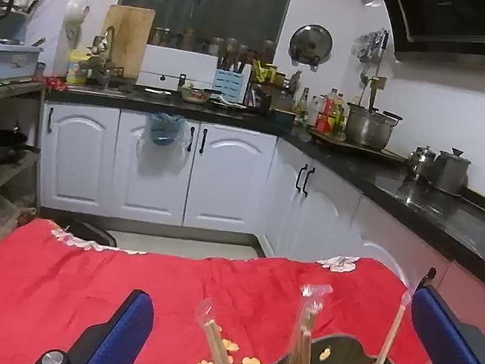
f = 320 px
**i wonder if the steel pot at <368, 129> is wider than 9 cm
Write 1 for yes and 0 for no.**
1

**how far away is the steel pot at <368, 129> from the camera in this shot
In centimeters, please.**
134.8 cm.

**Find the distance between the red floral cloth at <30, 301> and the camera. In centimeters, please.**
32.7 cm.

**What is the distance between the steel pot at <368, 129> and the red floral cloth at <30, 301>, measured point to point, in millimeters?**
1353 mm.

